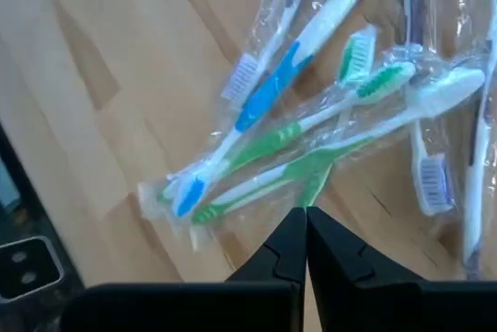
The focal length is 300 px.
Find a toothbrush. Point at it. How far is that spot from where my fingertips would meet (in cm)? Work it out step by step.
Where the fingertips would meet: pixel (309, 217), depth ~ 10.9 cm
Toothbrush: pixel (447, 91), depth ~ 13.4 cm
Forward = object depth - fingertip depth = 13.4 - 10.9 = 2.5 cm
Right of the fingertips ~ 6.5 cm
Down from the fingertips ~ -5.2 cm
Distance = sqrt(forward**2 + right**2 + down**2) = sqrt(2.5**2 + 6.5**2 + (-5.2)**2) = 8.7 cm
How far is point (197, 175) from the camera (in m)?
0.180
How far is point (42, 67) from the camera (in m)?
0.256
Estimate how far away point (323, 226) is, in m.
0.086
